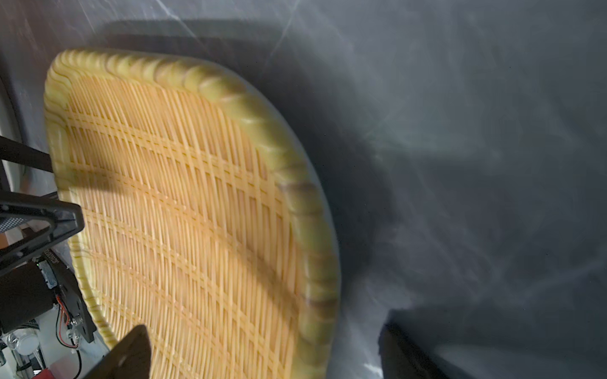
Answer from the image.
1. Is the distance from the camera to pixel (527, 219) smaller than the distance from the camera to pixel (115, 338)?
Yes
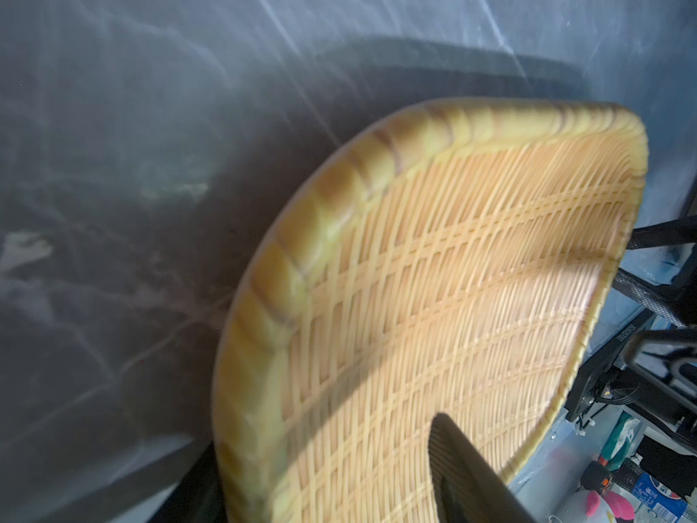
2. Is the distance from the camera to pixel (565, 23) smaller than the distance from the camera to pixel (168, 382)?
No
